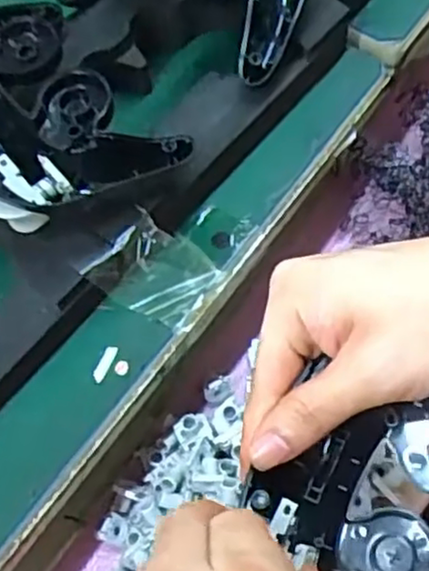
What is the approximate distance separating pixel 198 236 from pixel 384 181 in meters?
0.17

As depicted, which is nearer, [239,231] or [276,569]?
[276,569]

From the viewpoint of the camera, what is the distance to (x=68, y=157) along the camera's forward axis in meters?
0.34

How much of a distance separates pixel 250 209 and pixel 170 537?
0.22 metres

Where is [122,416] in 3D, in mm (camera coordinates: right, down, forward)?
(-46, 67, 348)

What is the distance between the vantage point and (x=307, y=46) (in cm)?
39.9

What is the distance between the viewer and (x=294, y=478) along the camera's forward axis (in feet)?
0.96

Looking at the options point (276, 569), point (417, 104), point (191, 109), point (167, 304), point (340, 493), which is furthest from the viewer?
point (417, 104)

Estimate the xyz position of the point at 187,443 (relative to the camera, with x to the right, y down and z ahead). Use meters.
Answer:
(-0.016, 0.094, 0.408)

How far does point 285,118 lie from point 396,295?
0.18 metres

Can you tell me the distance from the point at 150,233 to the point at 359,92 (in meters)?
0.16

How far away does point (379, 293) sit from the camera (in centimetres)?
25.1

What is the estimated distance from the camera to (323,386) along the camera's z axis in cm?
25.6

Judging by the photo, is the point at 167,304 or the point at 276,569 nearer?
the point at 276,569

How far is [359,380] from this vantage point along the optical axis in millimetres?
245

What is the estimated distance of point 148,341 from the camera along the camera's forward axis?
14.24 inches

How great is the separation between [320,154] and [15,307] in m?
0.19

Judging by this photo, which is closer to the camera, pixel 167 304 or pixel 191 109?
pixel 167 304

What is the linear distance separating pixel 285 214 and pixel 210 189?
4.4 centimetres

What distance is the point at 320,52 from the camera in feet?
1.33

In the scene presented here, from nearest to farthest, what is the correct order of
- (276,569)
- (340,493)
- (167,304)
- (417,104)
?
(276,569) < (340,493) < (167,304) < (417,104)

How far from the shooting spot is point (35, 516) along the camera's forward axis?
327 mm

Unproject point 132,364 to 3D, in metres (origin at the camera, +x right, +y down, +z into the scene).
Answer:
(-0.042, 0.041, 0.357)
